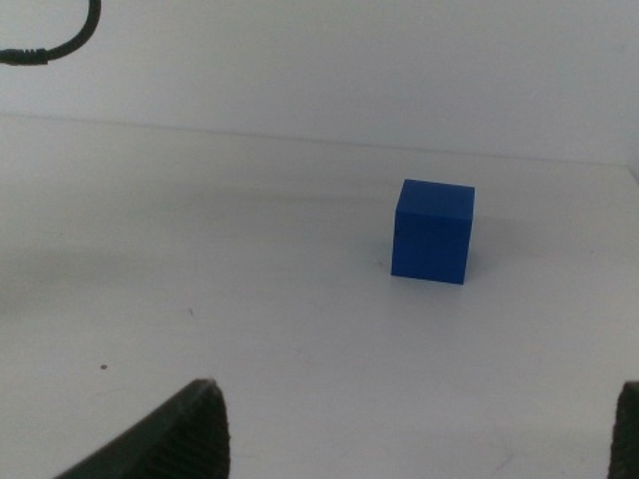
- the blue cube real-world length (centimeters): 7
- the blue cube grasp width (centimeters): 5
